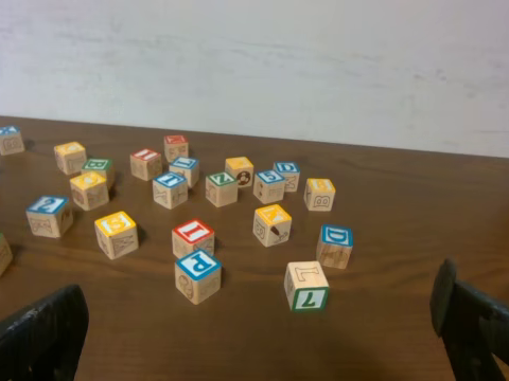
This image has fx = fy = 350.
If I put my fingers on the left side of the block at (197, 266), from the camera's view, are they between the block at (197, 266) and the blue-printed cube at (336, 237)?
No.
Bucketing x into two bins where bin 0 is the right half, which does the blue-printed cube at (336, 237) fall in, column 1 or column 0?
Column 0.
